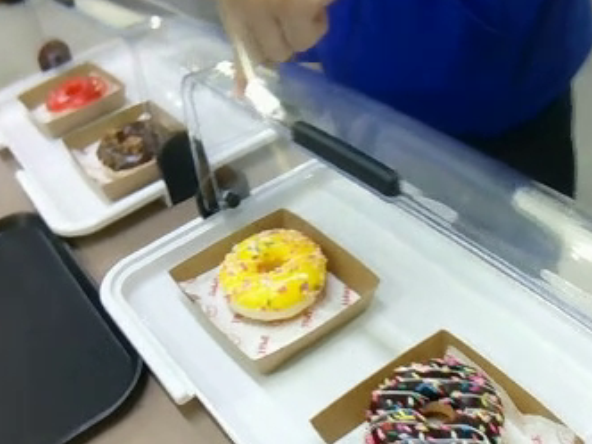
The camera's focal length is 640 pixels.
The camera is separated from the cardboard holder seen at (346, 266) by five hundred fifty-three millimetres.
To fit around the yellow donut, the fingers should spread ninety-one millimetres.
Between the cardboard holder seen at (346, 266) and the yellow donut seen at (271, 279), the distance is sixty-seven millimetres.
